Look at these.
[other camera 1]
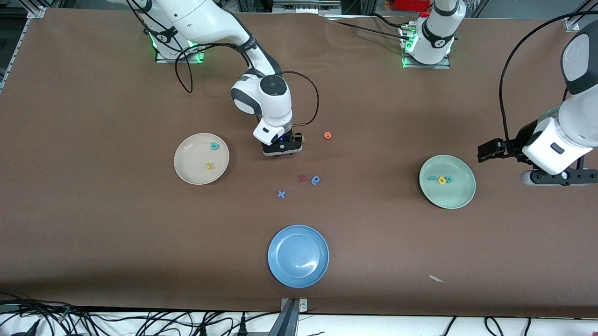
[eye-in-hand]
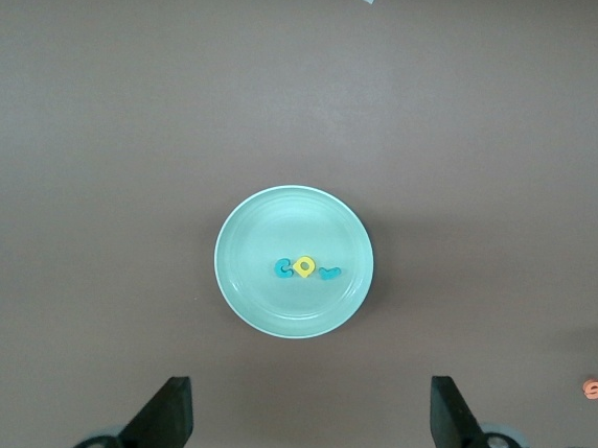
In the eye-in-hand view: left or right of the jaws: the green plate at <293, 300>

left

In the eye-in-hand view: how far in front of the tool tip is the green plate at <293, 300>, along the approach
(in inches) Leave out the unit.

14.3

